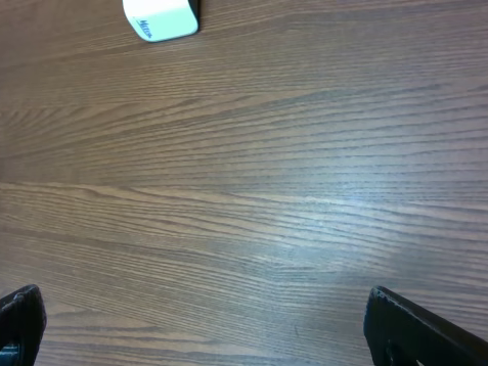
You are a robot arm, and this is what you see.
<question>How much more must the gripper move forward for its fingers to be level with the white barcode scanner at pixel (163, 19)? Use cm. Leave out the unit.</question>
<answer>40.1</answer>
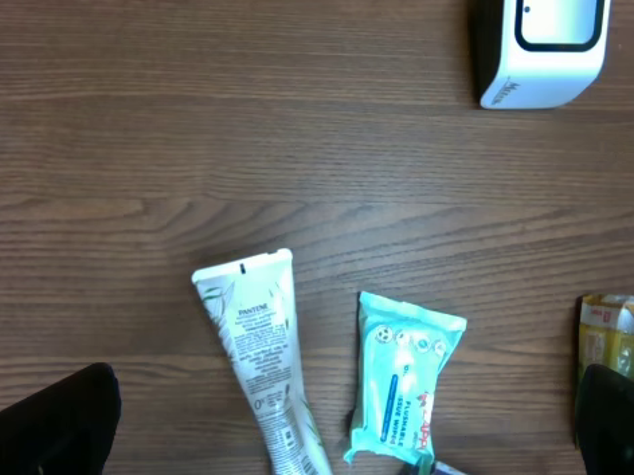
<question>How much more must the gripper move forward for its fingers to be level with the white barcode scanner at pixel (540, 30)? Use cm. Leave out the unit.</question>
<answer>30.1</answer>
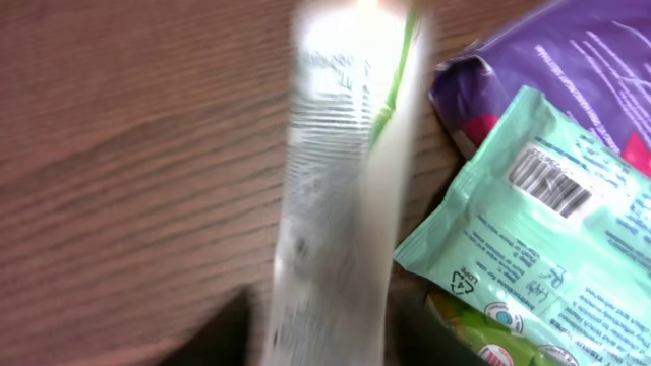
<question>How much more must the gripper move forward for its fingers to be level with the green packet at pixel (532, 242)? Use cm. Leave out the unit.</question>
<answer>2.5</answer>
